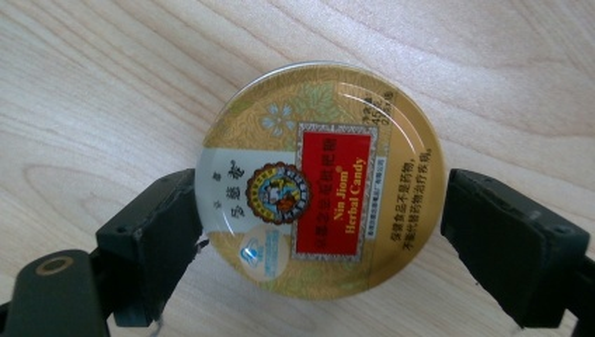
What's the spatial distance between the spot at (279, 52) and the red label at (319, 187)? about 4.4 cm
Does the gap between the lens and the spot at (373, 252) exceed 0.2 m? no
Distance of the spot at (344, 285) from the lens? about 9.2 cm
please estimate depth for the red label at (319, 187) about 8.3 cm
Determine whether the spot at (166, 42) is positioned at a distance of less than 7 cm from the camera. no
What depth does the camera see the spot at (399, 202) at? about 8.5 cm
